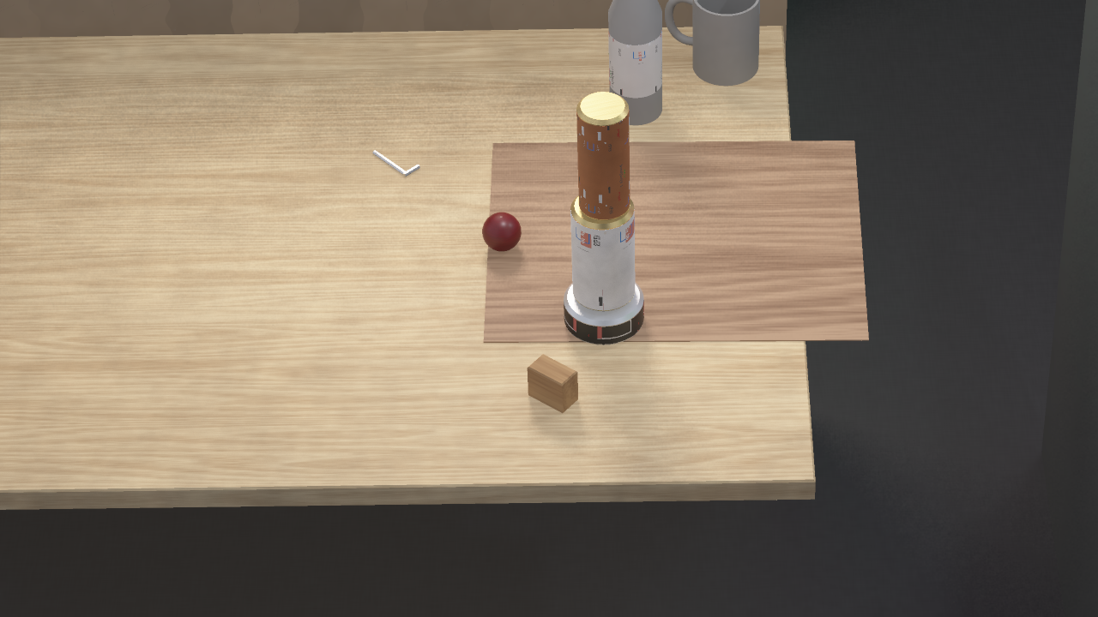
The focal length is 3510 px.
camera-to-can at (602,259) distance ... 11.9 feet
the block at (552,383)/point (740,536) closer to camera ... the block at (552,383)
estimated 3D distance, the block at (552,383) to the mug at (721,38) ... 1.9 feet
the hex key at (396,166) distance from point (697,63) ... 1.2 feet
